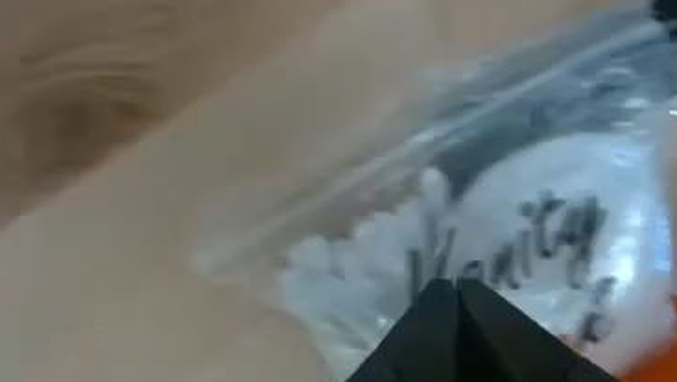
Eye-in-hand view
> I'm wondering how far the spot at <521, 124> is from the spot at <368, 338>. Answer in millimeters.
56
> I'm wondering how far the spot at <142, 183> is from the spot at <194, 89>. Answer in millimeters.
18
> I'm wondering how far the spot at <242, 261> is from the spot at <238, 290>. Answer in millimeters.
6
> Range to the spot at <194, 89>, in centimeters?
10.0
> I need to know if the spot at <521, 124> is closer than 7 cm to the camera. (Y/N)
N
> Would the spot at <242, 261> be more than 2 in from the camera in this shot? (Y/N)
Y
